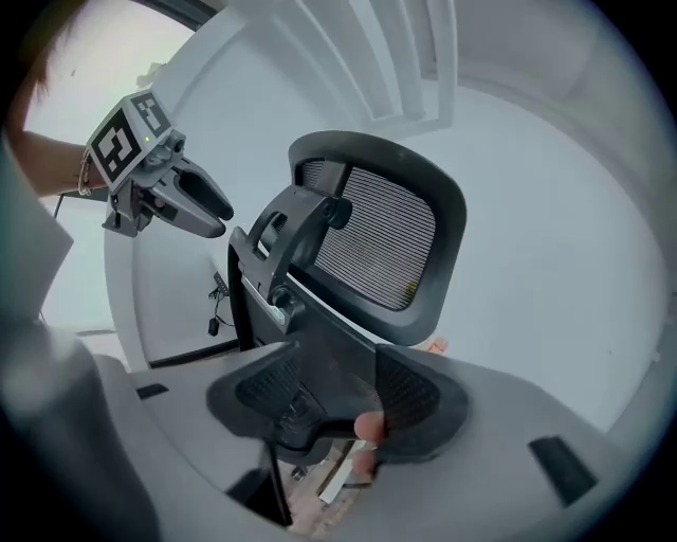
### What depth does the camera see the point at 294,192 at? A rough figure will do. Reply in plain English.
From the lens, the point at 294,192 is about 15 cm away.

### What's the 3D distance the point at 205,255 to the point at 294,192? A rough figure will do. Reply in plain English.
The point at 294,192 lies at a distance from the point at 205,255 of about 67 cm.

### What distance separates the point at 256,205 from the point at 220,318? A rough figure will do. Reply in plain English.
Going straight from the point at 256,205 to the point at 220,318 covers 63 cm.

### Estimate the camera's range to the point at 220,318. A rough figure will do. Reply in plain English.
From where the picture was taken, the point at 220,318 is about 74 cm away.

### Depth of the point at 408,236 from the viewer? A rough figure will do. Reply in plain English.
The depth of the point at 408,236 is 15 cm.

